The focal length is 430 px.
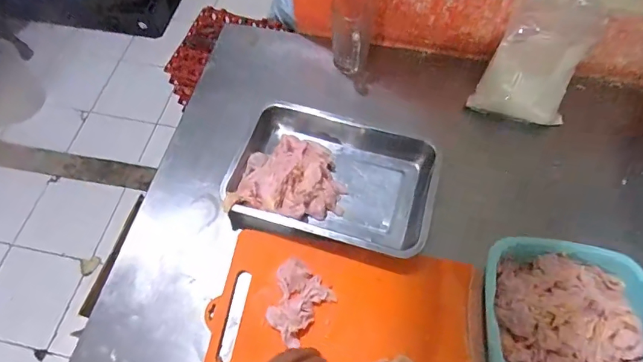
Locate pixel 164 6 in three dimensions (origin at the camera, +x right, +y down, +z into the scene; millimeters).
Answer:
(-734, -813, 2010)

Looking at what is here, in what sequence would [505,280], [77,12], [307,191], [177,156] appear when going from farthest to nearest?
[77,12] → [177,156] → [307,191] → [505,280]

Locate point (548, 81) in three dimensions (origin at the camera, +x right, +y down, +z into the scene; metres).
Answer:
(0.376, -0.164, 0.713)

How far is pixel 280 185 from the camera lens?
637 millimetres

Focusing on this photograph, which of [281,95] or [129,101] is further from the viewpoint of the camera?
[129,101]

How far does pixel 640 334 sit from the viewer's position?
50.4cm

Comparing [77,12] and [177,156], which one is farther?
[77,12]

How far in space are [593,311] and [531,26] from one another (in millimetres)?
434

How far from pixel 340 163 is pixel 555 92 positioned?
0.380 m

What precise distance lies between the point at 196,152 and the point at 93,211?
7.67 inches

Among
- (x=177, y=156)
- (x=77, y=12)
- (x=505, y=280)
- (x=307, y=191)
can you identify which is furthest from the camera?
(x=77, y=12)

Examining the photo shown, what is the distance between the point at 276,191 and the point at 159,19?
1.725 m

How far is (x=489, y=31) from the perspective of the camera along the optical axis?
738 millimetres

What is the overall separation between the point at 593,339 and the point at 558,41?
45.4 cm

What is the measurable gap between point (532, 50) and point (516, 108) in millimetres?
94

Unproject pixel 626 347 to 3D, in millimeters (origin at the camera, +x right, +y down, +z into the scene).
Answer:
(357, 195, 504)

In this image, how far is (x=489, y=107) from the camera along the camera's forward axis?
29.09 inches

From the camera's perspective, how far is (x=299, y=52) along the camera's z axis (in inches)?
32.65

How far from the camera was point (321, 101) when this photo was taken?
0.840m

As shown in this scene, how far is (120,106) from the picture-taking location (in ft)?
6.695

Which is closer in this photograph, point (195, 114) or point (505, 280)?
point (505, 280)

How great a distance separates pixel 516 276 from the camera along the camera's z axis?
565 mm

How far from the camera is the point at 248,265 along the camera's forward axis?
24.32 inches
